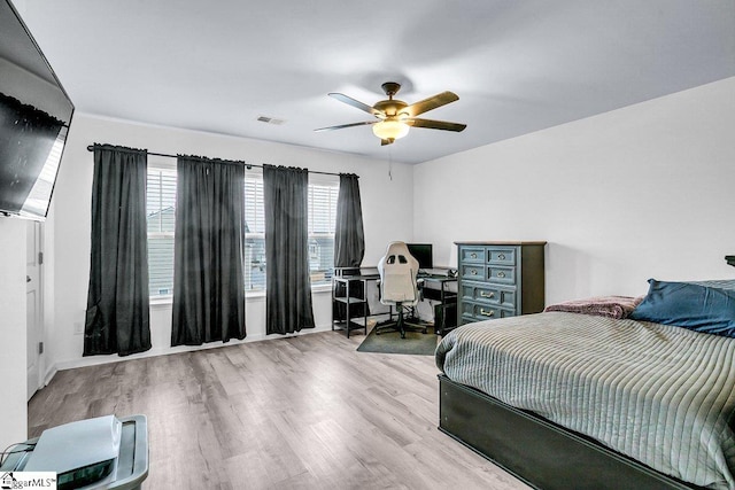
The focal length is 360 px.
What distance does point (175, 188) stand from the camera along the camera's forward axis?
410cm

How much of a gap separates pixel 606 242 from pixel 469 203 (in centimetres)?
184

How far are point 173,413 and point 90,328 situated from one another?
168cm

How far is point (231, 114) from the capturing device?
11.5 feet

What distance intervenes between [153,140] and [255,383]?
283 centimetres

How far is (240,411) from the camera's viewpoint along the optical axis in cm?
263

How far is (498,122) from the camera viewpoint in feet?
12.3

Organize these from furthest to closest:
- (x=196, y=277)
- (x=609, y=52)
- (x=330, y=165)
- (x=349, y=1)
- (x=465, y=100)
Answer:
(x=330, y=165) → (x=196, y=277) → (x=465, y=100) → (x=609, y=52) → (x=349, y=1)

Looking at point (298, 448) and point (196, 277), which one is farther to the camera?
point (196, 277)

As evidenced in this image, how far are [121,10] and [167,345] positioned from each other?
3279mm

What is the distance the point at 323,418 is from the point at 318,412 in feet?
0.32

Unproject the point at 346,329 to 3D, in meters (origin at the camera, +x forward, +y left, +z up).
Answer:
(4.96, 0.29, -1.17)

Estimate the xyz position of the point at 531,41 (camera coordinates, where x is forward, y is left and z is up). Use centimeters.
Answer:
(223, -102, 126)

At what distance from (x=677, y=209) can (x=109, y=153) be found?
5.28 meters

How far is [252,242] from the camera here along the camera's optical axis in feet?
15.0

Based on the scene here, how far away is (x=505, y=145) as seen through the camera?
175 inches

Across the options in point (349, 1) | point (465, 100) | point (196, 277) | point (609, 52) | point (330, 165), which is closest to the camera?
point (349, 1)

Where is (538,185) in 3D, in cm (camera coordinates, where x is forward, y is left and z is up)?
(409, -194, 68)

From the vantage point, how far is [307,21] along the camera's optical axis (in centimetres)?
202

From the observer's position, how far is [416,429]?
2355 mm

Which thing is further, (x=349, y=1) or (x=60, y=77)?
(x=60, y=77)

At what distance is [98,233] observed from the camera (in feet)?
11.8
